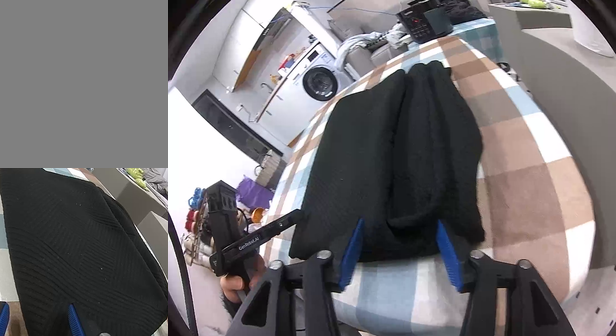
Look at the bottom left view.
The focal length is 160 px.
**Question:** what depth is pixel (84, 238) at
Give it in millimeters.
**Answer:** 221 mm

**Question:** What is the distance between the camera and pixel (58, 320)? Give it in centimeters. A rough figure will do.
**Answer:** 13 cm

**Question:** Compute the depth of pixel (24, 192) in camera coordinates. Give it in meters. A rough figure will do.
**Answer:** 0.21 m

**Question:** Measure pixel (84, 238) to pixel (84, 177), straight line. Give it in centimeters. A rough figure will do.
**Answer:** 43 cm

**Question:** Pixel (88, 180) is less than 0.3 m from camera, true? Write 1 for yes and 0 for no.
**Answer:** 0

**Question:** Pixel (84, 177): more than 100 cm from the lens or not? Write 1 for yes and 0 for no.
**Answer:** 0

